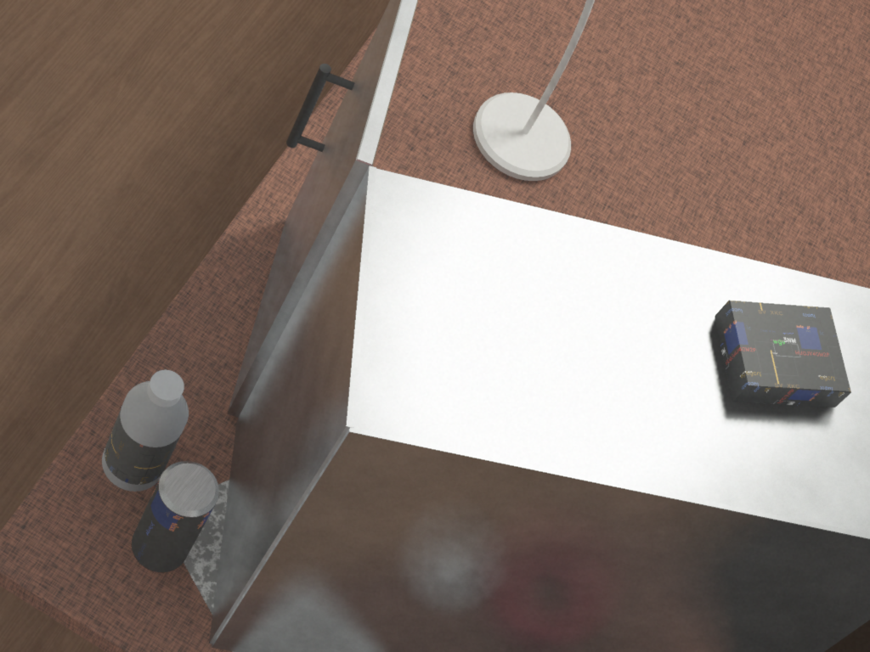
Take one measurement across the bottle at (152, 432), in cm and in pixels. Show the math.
Real size ≈ 5.6 cm
Opposite edges: (118, 416), (176, 443)
Apparent size = √((176 − 118)² + (443 − 416)²) = 64 px
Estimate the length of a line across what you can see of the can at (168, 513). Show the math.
Real size ≈ 5.2 cm
Opposite edges: (147, 503), (201, 530)
Apparent size = √((201 − 147)² + (530 − 503)²) = 60 px
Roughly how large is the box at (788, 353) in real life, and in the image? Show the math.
Real size ≈ 9.8 cm
Opposite edges: (721, 350), (842, 357)
Apparent size = √((842 − 721)² + (357 − 350)²) = 121 px
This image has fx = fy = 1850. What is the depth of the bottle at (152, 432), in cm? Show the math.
Depth = focal length × real size ÷ apparent size = 1850 × 5.6 ÷ 64 = 161.9 cm
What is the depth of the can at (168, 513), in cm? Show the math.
Depth = focal length × real size ÷ apparent size = 1850 × 5.2 ÷ 60 = 160.3 cm
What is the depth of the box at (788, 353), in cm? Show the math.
Depth = focal length × real size ÷ apparent size = 1850 × 9.8 ÷ 121 = 149.8 cm
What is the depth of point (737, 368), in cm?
143.5
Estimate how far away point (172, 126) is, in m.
2.94
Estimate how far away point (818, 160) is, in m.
2.23
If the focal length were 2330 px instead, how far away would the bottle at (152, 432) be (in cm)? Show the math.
Depth = focal length × real size ÷ apparent size = 2330 × 5.6 ÷ 64 = 203.9 cm
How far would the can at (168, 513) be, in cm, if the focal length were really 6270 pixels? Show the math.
Depth = focal length × real size ÷ apparent size = 6270 × 5.2 ÷ 60 = 543.4 cm
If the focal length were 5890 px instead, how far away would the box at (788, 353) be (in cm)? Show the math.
Depth = focal length × real size ÷ apparent size = 5890 × 9.8 ÷ 121 = 477.0 cm
